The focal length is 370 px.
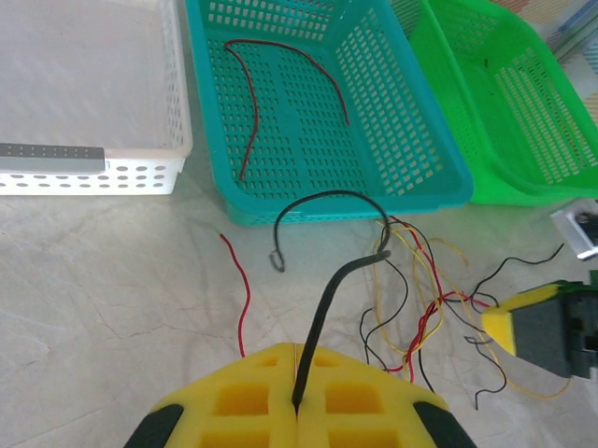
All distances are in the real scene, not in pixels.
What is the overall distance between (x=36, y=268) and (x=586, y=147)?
0.713m

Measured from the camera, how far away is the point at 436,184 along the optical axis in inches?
15.32

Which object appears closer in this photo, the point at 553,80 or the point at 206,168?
the point at 206,168

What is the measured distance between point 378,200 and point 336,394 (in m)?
0.257

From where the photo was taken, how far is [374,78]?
46.6cm

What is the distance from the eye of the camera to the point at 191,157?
385 millimetres

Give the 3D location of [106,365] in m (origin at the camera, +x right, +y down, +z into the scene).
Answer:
(-0.143, 0.108, 0.279)

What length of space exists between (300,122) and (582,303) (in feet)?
1.111

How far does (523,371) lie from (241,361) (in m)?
0.466

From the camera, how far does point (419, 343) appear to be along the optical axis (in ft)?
1.250

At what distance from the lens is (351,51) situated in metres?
0.499

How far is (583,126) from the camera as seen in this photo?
1.821ft

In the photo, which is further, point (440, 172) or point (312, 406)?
point (440, 172)

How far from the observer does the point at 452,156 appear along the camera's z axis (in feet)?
1.237

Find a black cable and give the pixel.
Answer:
(323, 308)

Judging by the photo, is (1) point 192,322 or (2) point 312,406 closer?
(2) point 312,406

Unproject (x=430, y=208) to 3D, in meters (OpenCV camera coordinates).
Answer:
(0.124, -0.015, 0.332)

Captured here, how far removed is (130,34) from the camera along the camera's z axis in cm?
42.2
